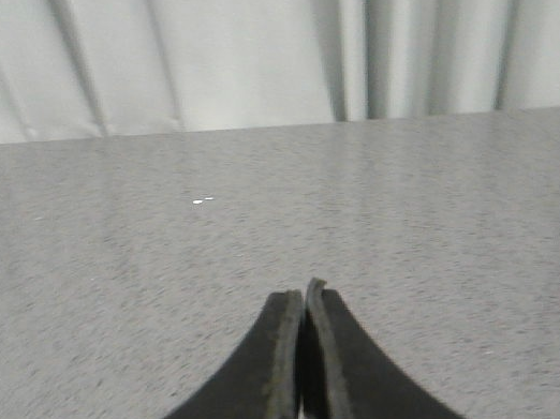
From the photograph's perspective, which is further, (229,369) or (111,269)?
(111,269)

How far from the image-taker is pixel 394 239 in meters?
0.444

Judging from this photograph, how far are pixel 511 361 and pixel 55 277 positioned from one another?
338 millimetres

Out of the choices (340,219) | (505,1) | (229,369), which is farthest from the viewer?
(505,1)

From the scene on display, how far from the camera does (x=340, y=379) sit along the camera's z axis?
3.13 inches

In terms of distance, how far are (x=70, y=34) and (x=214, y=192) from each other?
0.805ft

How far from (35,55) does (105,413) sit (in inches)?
17.24

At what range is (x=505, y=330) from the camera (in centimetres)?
34.9

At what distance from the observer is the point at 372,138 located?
622 mm

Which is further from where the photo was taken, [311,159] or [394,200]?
[311,159]

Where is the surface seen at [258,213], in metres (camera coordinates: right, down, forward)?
(-0.020, 0.004, 0.491)

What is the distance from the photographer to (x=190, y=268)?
425 mm

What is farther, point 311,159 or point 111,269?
point 311,159

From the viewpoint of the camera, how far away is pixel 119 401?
12.56 inches

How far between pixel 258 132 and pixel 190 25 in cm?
14.5

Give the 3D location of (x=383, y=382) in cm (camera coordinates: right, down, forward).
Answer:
(1.5, 2.6, 7.8)

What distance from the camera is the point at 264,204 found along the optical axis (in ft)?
1.658

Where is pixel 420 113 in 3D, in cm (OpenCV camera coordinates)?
(19.0, -13.1, 70.5)

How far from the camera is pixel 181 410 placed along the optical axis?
72 millimetres

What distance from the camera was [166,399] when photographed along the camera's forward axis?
1.041 feet

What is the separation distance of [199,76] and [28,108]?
0.658 ft

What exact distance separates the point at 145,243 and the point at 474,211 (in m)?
0.295

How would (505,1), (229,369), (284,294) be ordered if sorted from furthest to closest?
(505,1), (284,294), (229,369)
